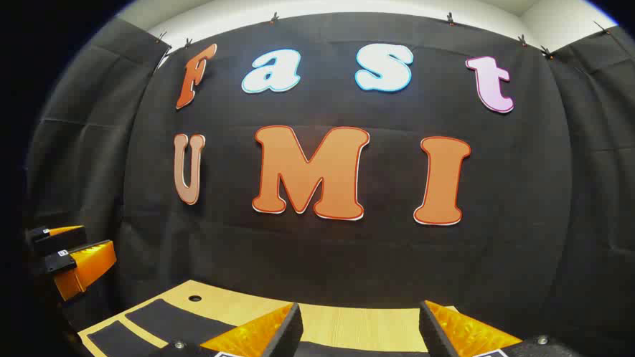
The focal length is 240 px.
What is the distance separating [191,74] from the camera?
813 millimetres

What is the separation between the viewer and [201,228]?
82.1 centimetres

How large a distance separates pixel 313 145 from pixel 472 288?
0.84m

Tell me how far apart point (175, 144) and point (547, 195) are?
1.49 m

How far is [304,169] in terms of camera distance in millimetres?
701

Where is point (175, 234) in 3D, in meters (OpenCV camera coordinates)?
(-0.634, 0.247, 0.839)

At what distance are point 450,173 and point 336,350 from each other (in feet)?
2.21

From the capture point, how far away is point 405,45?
0.66m

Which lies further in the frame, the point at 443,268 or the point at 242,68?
the point at 242,68

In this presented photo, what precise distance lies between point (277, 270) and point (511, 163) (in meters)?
0.95

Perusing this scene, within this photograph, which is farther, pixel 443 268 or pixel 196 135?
pixel 196 135

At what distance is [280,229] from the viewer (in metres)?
0.74

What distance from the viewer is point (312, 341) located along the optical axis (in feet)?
1.60

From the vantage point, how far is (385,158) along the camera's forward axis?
66.2 cm

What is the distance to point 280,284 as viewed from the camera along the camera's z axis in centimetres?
76.3

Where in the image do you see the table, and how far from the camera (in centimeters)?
(355, 324), 58.2 centimeters

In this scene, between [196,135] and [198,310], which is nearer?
[198,310]

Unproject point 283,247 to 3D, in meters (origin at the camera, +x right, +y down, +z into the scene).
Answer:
(-0.123, 0.262, 0.745)
